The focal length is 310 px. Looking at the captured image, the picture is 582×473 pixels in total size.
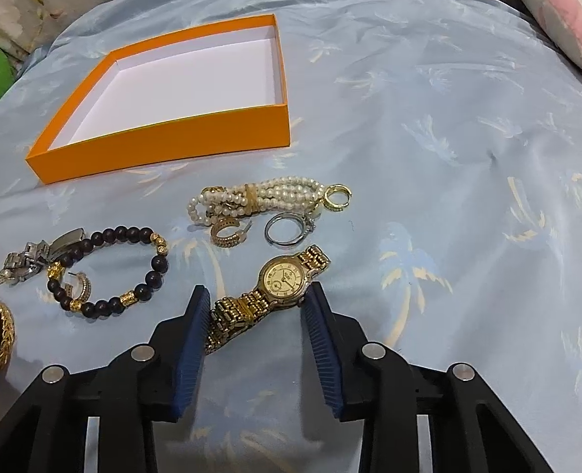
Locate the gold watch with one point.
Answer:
(286,274)

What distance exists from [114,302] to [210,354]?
54 mm

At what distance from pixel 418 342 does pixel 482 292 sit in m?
0.041

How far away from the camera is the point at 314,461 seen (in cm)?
9.1

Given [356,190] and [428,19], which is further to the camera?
[428,19]

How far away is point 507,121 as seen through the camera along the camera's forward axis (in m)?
0.195

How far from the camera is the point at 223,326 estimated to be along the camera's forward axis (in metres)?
0.119

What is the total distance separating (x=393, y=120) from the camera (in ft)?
0.635

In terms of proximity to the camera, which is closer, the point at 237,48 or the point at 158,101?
the point at 158,101

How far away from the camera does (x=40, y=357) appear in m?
0.113

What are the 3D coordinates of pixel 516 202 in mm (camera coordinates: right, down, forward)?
(134, -17, 145)

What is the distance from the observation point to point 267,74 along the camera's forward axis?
246mm

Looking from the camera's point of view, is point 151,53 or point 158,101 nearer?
point 158,101

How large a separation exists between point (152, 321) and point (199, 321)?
4.3cm

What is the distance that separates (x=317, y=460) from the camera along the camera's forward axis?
91 mm

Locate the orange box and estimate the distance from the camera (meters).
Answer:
(176,134), 0.172 meters

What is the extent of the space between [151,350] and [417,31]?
425mm

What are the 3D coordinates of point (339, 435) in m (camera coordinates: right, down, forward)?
(0.020, 0.074, 0.097)

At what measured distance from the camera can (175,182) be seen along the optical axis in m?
0.176
